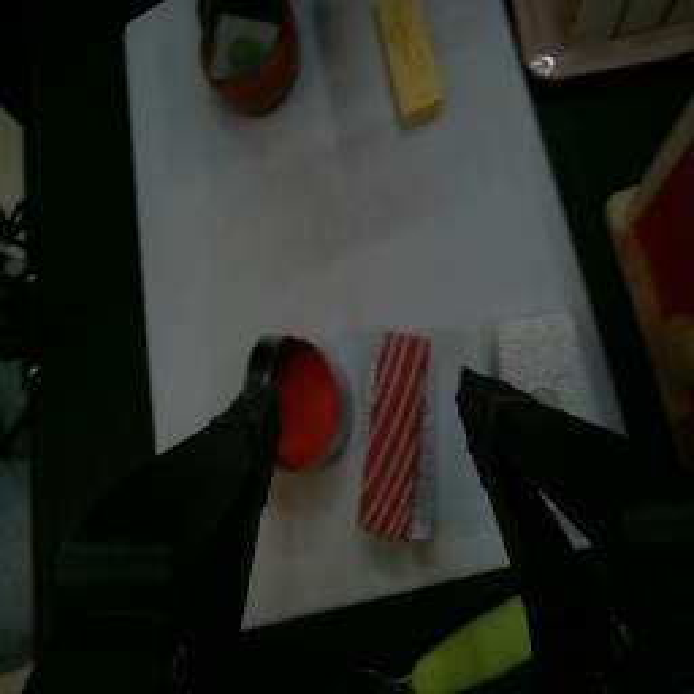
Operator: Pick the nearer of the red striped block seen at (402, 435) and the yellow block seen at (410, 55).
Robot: red striped block
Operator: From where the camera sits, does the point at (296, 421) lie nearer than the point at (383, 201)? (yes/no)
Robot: yes
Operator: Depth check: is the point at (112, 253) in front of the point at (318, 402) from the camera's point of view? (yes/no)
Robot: no
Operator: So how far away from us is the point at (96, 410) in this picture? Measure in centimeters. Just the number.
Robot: 28.2
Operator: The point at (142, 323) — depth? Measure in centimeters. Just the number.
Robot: 28.2
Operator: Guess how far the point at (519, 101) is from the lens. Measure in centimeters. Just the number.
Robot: 23.8
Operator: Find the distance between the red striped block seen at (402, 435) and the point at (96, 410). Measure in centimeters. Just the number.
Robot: 21.2
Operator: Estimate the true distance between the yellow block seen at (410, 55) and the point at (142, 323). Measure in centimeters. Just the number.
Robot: 21.2
